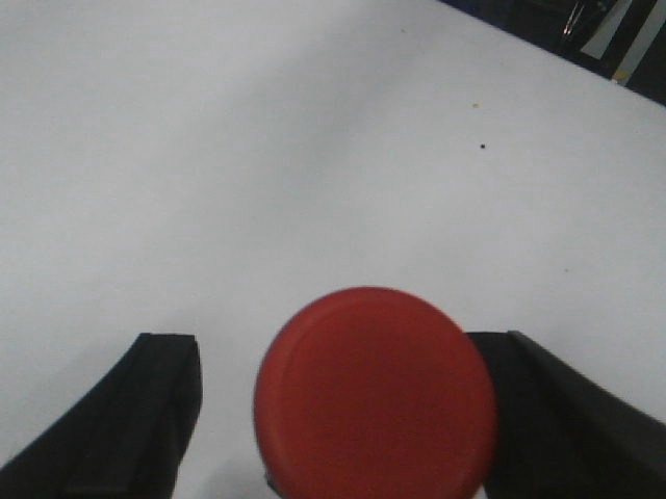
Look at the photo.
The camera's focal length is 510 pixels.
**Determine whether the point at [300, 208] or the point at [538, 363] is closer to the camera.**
the point at [538, 363]

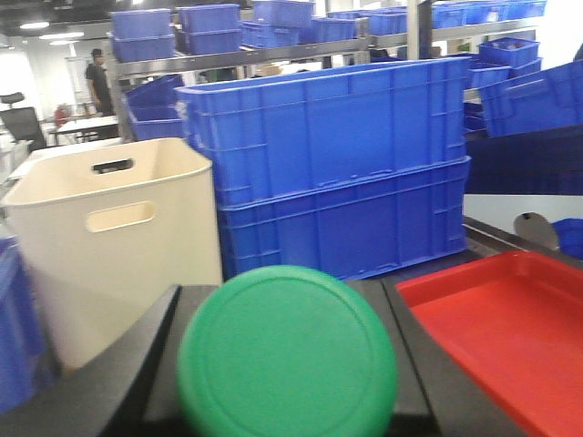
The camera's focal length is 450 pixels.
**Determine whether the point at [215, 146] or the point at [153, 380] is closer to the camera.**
the point at [153, 380]

